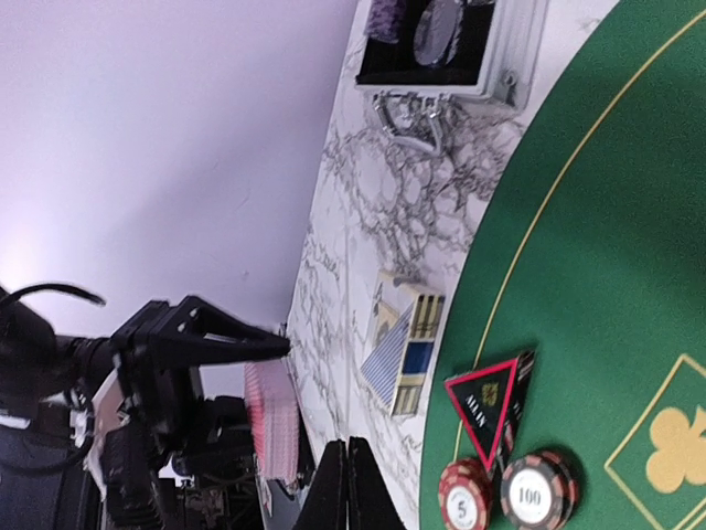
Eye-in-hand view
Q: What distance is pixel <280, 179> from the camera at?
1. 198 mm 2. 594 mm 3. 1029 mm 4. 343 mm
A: 2.
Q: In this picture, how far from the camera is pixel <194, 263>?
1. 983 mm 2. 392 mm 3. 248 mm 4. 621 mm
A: 4.
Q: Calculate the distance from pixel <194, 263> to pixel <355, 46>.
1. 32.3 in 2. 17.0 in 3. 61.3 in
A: 2.
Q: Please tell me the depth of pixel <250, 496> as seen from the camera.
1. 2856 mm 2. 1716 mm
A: 1.
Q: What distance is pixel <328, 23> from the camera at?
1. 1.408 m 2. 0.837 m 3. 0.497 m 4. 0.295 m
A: 3.
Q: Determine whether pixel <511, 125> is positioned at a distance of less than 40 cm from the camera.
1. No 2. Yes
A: 2.
